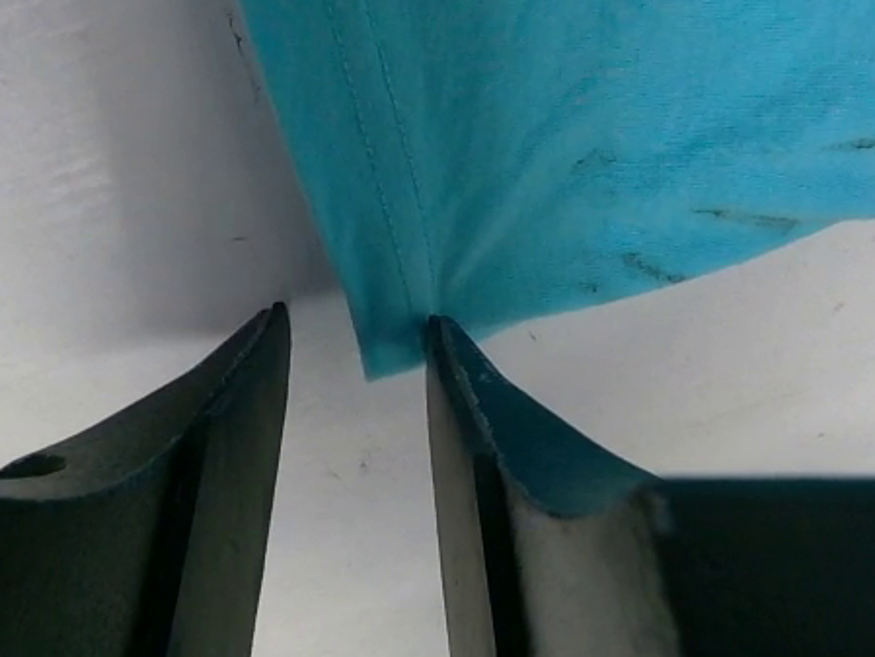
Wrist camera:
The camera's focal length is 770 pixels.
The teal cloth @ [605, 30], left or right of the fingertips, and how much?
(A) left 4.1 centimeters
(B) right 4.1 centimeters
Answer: (B)
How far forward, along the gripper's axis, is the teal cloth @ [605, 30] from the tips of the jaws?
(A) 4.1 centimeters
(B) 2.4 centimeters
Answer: (B)
